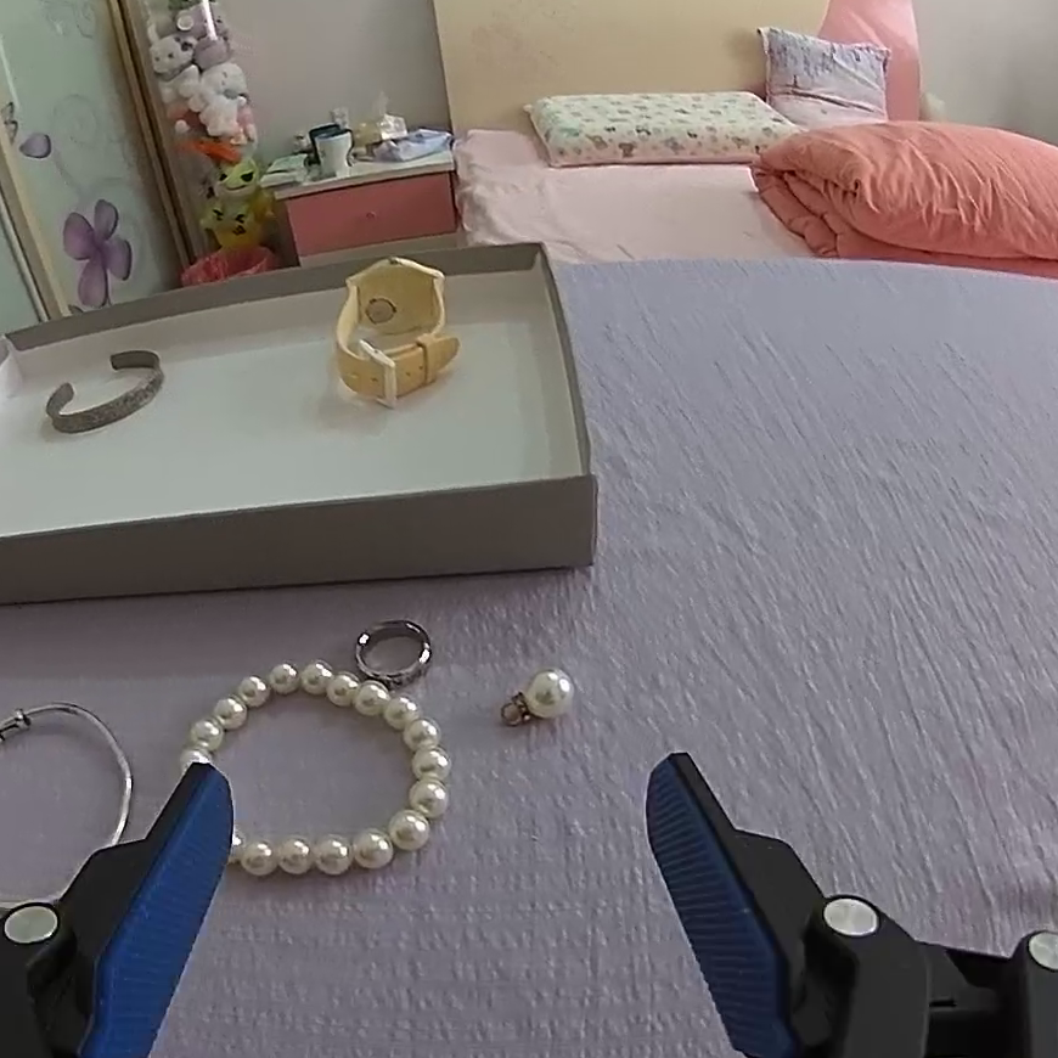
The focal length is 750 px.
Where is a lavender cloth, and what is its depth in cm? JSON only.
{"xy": [973, 581], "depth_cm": 20.2}
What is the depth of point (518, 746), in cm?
18.9
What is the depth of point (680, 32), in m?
1.63
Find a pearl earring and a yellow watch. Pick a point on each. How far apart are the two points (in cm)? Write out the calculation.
Pearl earring: at (547, 697), depth ≈ 18.9 cm
Yellow watch: at (392, 345), depth ≈ 31.5 cm
Difference across the image ≈ 14.0 cm
Depth difference = 31.5 - 18.9 = 12.6 cm
Straight-line distance = √(difference across the image² + depth difference²) = √(14.0² + 12.6²) = 18.8 cm
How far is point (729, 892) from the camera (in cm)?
8.1
